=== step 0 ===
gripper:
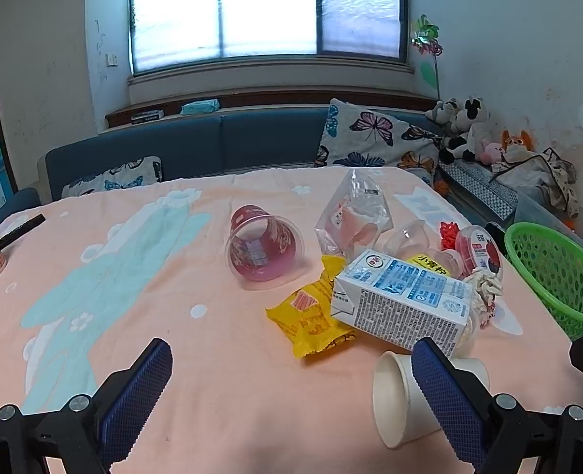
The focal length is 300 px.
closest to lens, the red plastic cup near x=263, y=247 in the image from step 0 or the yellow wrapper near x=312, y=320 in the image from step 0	the yellow wrapper
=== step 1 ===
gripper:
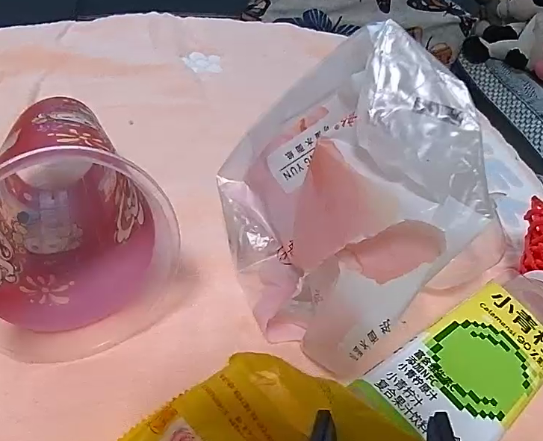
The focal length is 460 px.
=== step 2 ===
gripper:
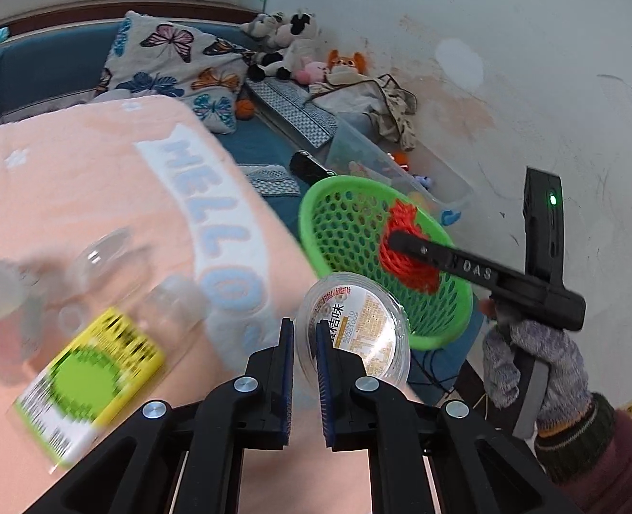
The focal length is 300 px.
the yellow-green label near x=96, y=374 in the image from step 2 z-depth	121 mm
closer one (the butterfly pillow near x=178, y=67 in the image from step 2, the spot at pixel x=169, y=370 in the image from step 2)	the spot at pixel x=169, y=370 in the image from step 2
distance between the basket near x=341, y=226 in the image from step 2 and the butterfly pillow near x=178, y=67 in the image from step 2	911 mm
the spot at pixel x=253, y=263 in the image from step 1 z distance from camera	208 mm
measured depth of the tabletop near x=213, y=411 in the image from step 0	214 mm
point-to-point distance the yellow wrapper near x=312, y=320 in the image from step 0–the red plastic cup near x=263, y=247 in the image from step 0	126 mm
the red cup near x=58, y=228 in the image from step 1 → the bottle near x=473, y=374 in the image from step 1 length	196 mm
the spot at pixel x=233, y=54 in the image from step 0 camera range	1817 mm
